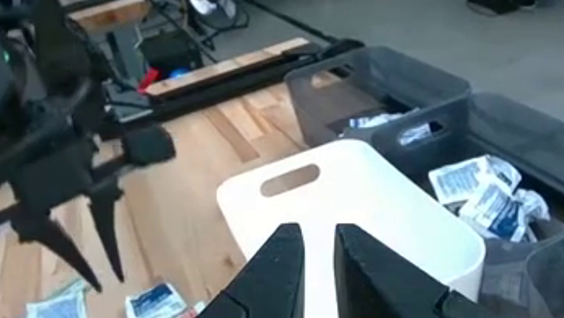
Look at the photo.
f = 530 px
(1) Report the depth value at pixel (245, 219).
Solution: 436 mm, roughly.
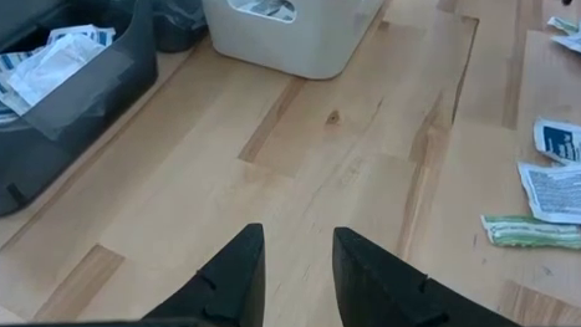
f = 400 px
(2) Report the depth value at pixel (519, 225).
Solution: 265 mm, roughly.
